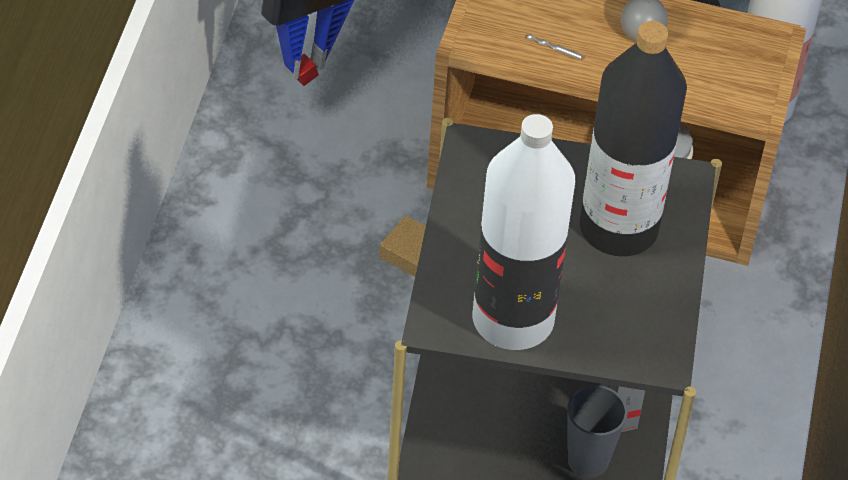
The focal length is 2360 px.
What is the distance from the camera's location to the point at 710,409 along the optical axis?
2.834 metres

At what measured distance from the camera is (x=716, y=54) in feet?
9.337

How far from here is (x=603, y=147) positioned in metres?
2.455

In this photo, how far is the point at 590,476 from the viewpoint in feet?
9.022

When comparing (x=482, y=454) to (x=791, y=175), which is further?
(x=791, y=175)

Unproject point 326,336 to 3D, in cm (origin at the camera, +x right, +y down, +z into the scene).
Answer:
(-11.9, 11.8, 287.5)

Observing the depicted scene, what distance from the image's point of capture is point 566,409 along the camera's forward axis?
281.1cm

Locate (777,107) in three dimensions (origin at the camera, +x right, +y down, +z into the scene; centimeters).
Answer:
(41.9, -15.7, 279.7)

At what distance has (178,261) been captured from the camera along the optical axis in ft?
9.631

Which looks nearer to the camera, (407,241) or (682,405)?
(682,405)

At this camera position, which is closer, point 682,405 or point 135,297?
point 682,405

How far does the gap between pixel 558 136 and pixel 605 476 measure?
1.697 feet

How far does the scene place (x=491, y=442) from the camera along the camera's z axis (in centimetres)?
277.7

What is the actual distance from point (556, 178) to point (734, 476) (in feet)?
2.065

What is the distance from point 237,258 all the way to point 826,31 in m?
0.887

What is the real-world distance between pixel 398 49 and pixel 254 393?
0.587 metres

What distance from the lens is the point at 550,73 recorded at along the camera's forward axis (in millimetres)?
2815
